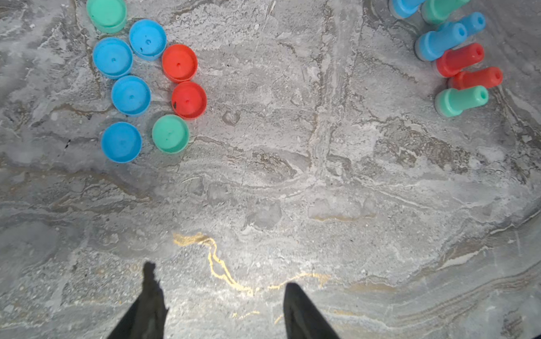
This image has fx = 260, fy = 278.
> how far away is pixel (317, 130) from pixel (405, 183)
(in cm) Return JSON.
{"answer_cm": 10.2}
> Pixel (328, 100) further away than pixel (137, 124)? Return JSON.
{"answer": true}
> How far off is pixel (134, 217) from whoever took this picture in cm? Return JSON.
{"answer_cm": 17.2}
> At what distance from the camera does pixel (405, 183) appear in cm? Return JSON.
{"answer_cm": 27.7}
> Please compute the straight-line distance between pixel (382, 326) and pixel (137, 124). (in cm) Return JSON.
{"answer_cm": 26.0}
